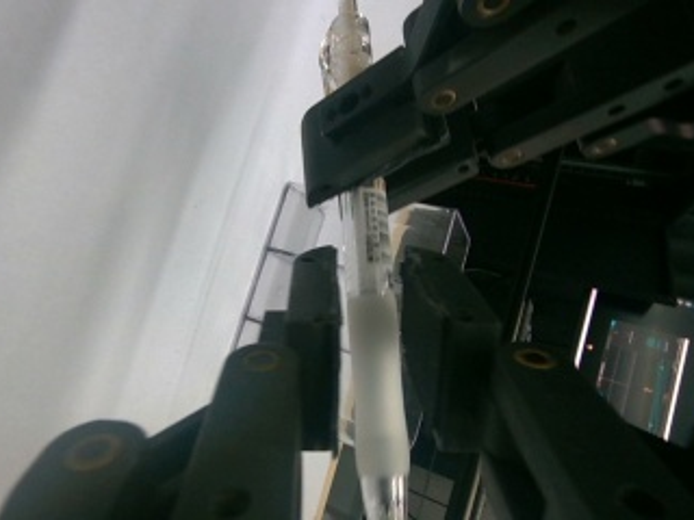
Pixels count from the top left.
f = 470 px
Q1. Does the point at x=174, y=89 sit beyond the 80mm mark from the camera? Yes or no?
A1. Yes

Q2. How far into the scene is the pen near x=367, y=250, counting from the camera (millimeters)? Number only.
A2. 94

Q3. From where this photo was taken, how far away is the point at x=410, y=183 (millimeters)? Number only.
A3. 105

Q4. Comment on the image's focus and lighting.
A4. The image is somewhat soft and grainy, with a bright left side and a very dark right side.

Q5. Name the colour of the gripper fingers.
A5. Black

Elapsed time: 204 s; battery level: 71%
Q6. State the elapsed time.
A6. 204 s

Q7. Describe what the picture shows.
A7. Black robot grippers are around a slim, clear and whitish pen, with a clear plastic container, a pale sheet-like surface and a lit screen behind them.

